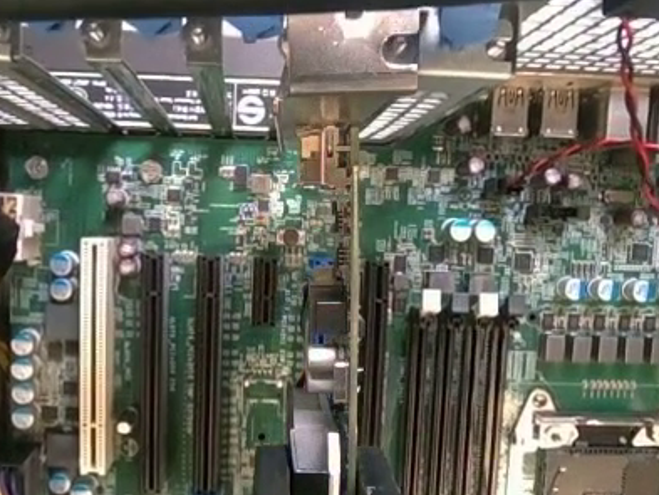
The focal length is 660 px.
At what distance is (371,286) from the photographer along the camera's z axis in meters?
0.240

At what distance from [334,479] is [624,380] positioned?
175mm

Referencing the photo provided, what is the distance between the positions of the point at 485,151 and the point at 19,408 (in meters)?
0.197

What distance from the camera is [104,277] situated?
225mm

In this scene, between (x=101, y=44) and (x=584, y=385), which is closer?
(x=101, y=44)

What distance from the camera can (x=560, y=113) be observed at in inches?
9.52

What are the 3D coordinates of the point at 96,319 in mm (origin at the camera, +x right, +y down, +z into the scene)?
(-82, 25, 226)

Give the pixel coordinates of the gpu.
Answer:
(321, 363)

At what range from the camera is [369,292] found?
0.790 ft

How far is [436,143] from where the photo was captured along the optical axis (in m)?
0.252

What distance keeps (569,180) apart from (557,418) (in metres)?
0.090

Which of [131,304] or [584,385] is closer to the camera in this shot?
[131,304]

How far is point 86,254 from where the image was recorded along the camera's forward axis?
0.735 ft

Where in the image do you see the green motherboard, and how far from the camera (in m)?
(205, 200), 0.243 m

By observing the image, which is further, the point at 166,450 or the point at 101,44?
the point at 166,450

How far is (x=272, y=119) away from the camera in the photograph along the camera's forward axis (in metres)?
0.219

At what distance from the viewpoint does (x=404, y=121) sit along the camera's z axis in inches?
7.58

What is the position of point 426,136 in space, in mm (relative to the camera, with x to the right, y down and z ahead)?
(35, -41, 252)

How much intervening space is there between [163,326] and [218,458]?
5.6cm
